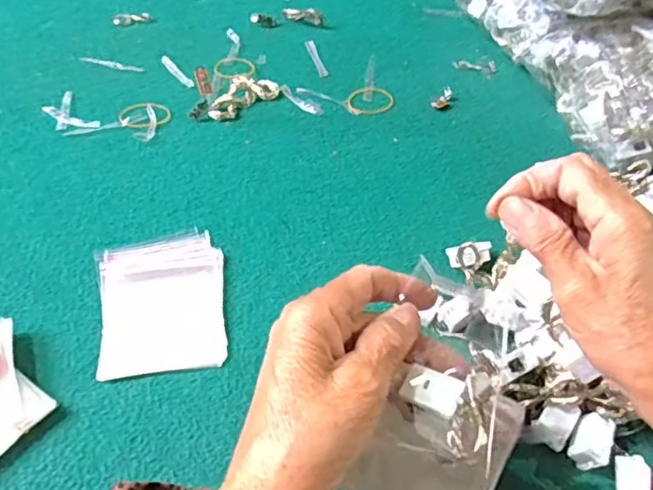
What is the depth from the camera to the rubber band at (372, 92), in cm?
57.3
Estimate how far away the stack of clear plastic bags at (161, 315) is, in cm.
40.0
